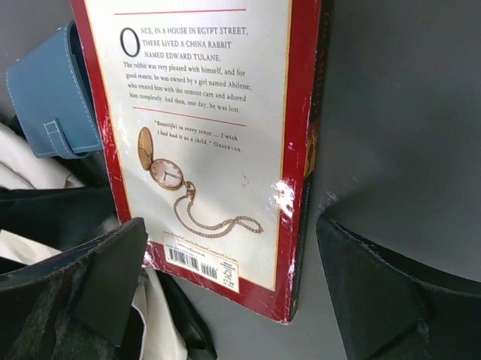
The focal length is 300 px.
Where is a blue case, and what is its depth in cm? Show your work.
Pixel: (45, 105)
Edges: (39, 46), (66, 158)
Size in the image = √((66 − 39)² + (158 − 46)²) = 115 px
Actual size ≈ 7.6 cm
Depth = focal length × actual size / size in the image = 300 × 7.6 / 115 = 19.8 cm
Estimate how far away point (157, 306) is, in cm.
25.6
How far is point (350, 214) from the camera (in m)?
0.139
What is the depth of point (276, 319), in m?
0.180
